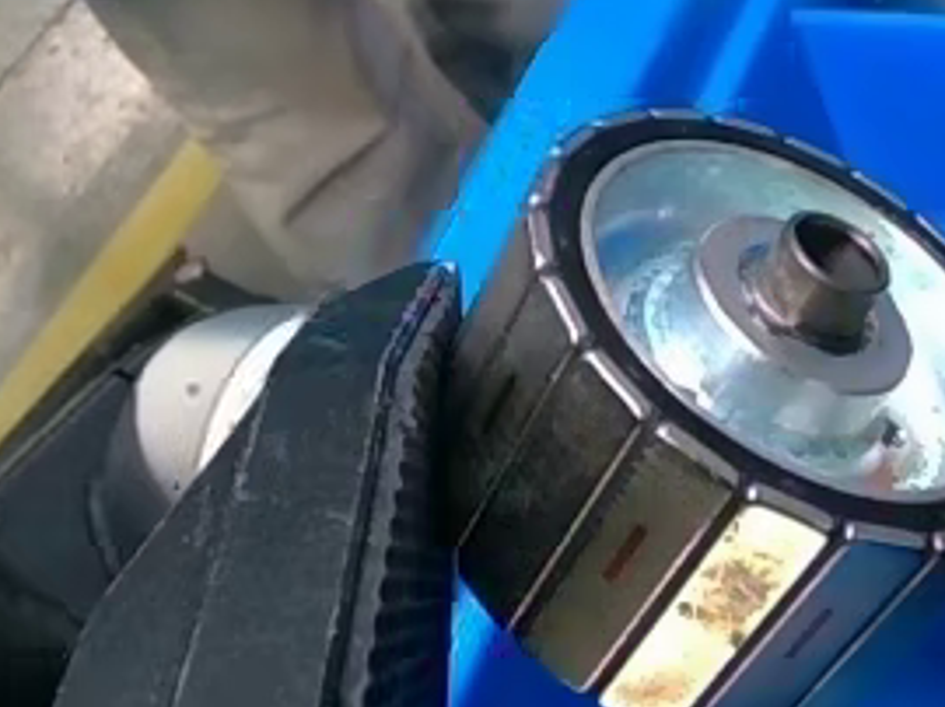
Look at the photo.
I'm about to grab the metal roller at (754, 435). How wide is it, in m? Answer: Approx. 0.032 m
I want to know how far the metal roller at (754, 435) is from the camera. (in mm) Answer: Approx. 75 mm
